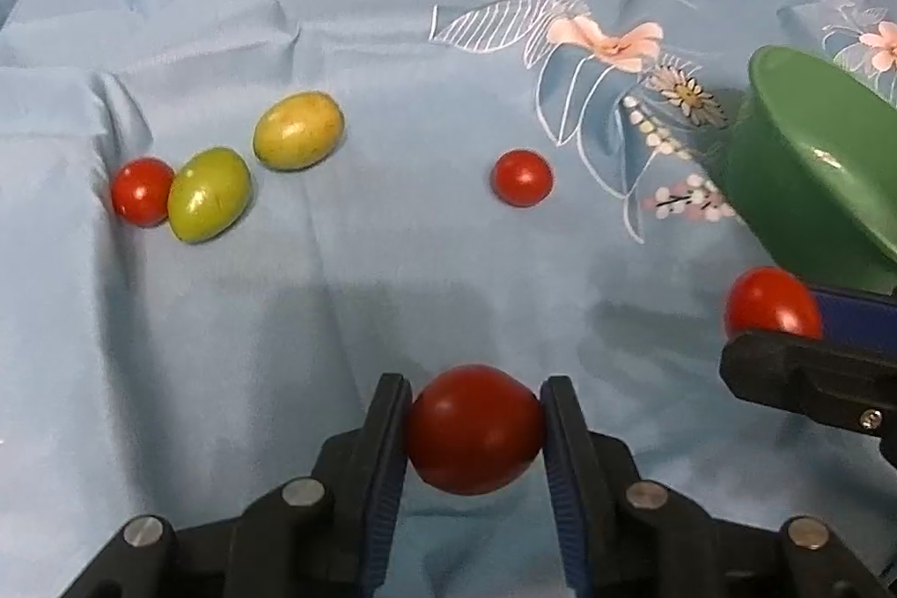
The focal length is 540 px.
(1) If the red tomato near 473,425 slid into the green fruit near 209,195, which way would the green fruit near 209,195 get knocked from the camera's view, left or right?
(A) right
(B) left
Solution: (B) left
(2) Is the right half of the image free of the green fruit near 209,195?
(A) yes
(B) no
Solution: (A) yes
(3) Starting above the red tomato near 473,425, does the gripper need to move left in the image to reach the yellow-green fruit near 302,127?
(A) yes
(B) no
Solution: (A) yes
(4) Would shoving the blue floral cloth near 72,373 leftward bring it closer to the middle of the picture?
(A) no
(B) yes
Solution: (A) no
